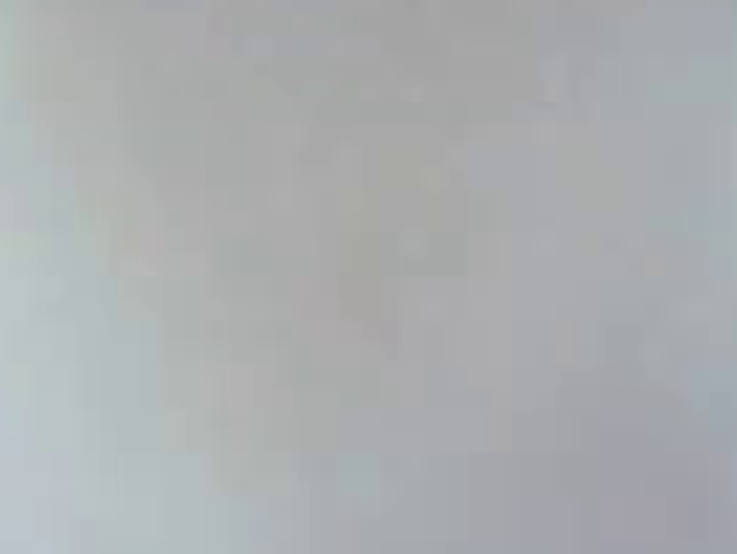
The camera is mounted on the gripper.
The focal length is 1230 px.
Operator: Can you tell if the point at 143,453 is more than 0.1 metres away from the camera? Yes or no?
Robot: yes
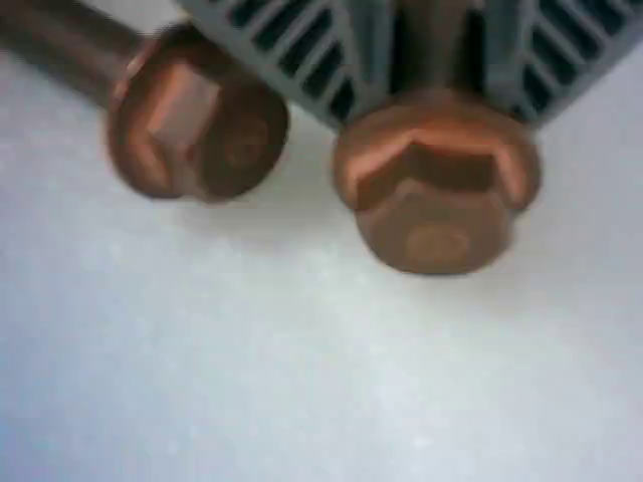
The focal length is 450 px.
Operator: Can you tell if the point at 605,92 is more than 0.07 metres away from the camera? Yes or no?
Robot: yes
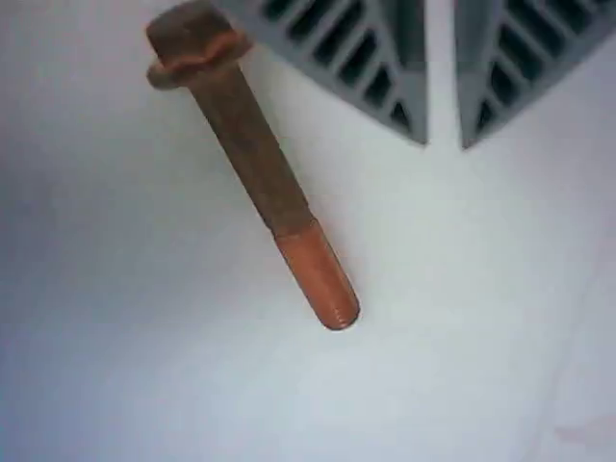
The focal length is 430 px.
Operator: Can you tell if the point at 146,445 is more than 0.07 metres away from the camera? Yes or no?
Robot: yes
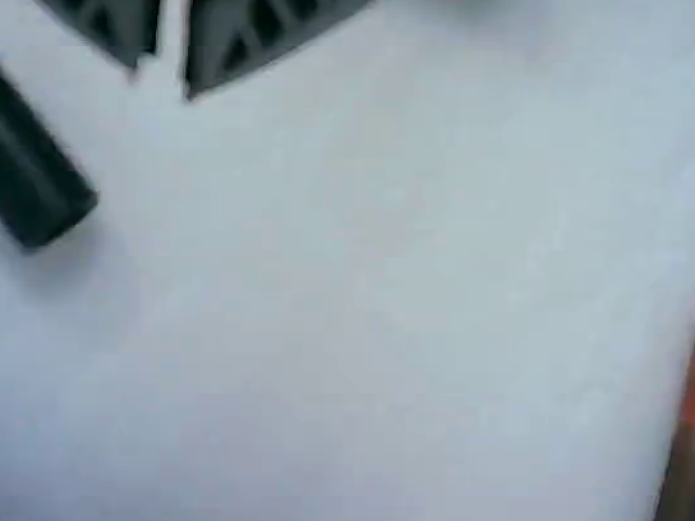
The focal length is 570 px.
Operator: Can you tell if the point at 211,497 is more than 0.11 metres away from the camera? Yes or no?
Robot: yes
